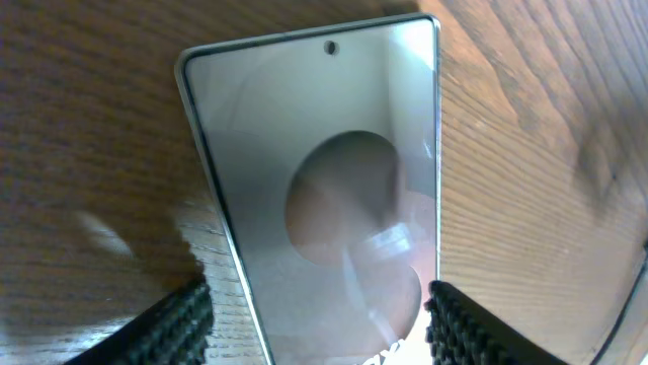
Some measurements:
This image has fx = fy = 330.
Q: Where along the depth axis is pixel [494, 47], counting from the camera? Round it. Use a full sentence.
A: Looking through the camera, pixel [494, 47] is about 14 cm away.
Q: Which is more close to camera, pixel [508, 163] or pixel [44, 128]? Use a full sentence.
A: Of pixel [508, 163] and pixel [44, 128], the camera is closer to pixel [44, 128].
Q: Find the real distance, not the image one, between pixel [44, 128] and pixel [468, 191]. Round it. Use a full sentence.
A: Measured in 3D, the distance from pixel [44, 128] to pixel [468, 191] is 15 cm.
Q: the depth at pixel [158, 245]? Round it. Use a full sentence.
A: In this image, the depth of pixel [158, 245] is roughly 9 cm.
